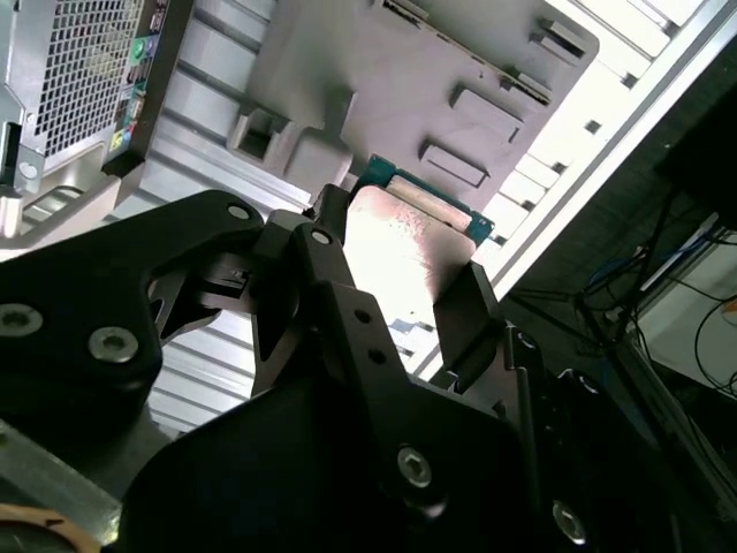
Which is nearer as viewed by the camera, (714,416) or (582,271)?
(582,271)

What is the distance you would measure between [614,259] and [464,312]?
143.9 cm

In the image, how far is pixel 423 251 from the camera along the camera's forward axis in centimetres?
14.7

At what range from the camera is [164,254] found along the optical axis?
0.09 m

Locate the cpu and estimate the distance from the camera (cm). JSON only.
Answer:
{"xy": [404, 227], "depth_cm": 14.2}

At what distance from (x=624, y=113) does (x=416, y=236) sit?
304 mm

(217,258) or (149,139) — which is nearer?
(217,258)

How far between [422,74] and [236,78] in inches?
5.57

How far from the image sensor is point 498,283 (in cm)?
44.5

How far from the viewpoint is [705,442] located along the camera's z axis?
105.2cm

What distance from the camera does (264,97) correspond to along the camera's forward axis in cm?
35.1

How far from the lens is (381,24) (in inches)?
12.65

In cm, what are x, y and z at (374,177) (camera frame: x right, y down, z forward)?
(0.2, -2.8, 13.6)

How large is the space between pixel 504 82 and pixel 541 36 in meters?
0.04

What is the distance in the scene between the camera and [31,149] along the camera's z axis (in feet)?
0.74

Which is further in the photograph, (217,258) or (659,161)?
(659,161)

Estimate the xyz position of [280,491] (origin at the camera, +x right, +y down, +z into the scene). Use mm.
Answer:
(-12, 29, 61)

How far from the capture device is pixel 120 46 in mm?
272
